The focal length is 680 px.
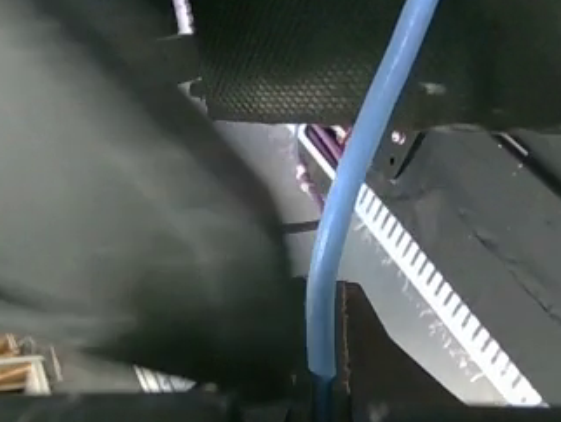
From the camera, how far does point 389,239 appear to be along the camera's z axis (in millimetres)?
529

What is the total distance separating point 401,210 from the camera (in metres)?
0.518

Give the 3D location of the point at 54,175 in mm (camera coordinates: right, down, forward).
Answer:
(-21, -3, 65)

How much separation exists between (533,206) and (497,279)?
0.055 meters

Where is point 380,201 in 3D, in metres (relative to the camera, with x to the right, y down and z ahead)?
(0.080, -0.008, 0.540)

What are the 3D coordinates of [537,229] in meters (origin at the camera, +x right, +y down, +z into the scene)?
(0.162, 0.012, 0.416)

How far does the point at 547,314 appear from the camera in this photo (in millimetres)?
406

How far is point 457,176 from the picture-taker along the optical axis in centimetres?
47.3

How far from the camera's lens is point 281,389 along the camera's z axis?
0.283ft

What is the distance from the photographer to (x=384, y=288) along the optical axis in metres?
0.534

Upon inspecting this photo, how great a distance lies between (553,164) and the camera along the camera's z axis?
415mm

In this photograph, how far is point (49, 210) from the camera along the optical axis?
6.8 centimetres

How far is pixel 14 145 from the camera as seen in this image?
66mm
